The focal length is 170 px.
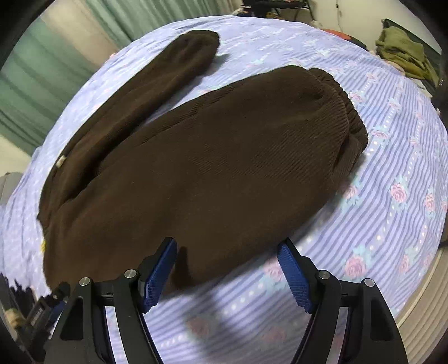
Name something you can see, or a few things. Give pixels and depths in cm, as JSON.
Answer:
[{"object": "cuff", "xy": [353, 123], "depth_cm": 10.2}]

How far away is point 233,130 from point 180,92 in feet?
0.476

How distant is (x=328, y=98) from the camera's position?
0.327 ft

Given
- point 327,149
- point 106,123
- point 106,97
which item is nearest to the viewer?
point 327,149

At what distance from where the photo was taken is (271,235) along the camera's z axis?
0.333ft

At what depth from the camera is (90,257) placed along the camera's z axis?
0.137m

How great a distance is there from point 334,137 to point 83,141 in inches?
13.92

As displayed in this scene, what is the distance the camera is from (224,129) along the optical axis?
13.4cm

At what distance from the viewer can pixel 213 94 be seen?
150 mm

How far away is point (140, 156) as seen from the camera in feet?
0.516

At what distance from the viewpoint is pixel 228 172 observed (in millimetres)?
124

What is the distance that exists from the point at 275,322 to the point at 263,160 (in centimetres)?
12.2

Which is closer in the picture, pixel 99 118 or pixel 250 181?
pixel 250 181

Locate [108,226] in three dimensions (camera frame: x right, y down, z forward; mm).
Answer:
(-118, 34, 139)

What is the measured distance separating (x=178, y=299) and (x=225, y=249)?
71mm

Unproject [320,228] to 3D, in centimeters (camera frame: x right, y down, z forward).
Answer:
(7.0, 2.8, 11.4)

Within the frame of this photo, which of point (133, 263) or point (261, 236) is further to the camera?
point (133, 263)

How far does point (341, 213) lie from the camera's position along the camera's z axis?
4.46 inches
